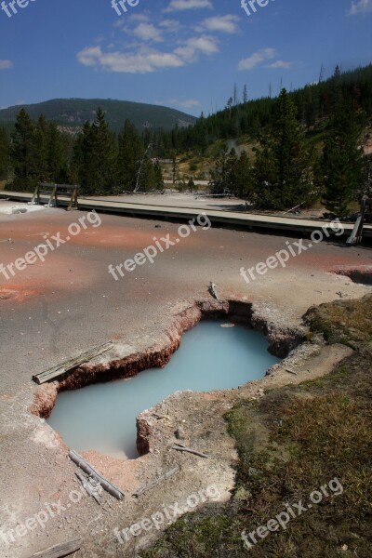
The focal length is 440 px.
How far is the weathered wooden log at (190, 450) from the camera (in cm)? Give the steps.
Opposite edges: (172, 445), (208, 457)
True span ≈ 38.2 cm
Span in pixels = √((208 - 172)² + (457 - 445)²) = 38 px
Depth = focal length · true span / span in pixels = 440 · 38.2 / 38 = 442.3 cm
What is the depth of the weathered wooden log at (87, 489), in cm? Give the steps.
Opposite edges: (76, 471), (100, 504)
True span ≈ 37.4 cm
Span in pixels = √((100 - 76)² + (504 - 471)²) = 41 px
Depth = focal length · true span / span in pixels = 440 · 37.4 / 41 = 401.4 cm
